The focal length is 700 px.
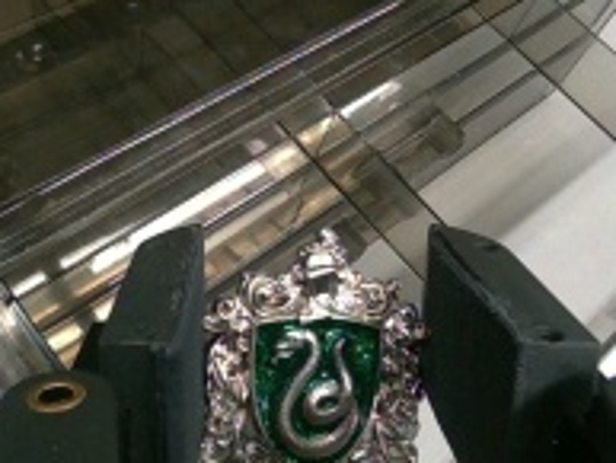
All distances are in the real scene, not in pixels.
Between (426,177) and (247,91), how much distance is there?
5.43 inches

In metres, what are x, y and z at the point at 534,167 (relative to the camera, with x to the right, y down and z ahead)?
(0.086, -0.024, 0.271)

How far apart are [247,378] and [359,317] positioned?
0.053ft

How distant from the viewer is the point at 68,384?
0.069 meters

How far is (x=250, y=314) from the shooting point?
85mm

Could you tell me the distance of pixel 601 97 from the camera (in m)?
0.301

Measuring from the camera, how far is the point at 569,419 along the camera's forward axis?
0.242ft

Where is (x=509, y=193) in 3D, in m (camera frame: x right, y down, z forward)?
(0.074, -0.014, 0.263)

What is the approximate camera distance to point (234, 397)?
8.5cm

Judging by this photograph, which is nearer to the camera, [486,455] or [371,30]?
[486,455]

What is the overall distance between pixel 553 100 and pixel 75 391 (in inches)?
10.44

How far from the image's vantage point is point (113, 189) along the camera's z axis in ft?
0.354

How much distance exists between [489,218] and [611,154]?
0.068 metres

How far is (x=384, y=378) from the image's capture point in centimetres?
9.0

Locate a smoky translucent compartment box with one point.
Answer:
[250, 65]

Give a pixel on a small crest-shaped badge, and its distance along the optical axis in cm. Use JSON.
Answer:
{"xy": [314, 387], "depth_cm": 8.5}

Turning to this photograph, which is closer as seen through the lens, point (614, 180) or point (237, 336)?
point (237, 336)

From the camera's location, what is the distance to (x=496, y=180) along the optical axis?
0.867 ft
